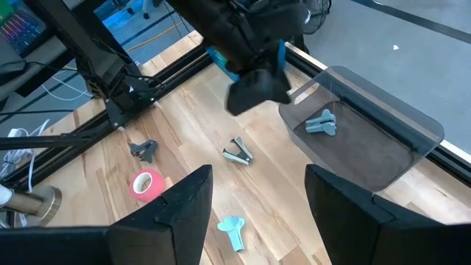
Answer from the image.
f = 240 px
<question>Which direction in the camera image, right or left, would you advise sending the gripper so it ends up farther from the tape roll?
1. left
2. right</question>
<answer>2</answer>
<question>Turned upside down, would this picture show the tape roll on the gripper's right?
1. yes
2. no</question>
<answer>1</answer>
